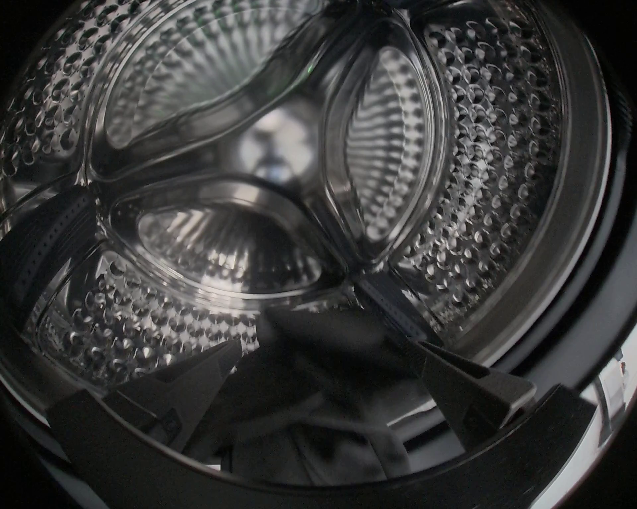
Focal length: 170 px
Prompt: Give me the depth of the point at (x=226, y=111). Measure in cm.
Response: 12 centimetres.

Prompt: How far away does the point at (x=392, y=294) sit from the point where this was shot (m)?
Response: 0.23 metres.

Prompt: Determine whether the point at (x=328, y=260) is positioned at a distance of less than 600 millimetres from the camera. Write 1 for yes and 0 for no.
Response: 1

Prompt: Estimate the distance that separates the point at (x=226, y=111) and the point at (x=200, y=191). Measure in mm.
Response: 90 millimetres.

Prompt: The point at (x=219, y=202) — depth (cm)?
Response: 18 centimetres.

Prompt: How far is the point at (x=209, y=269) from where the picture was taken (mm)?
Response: 232 millimetres.

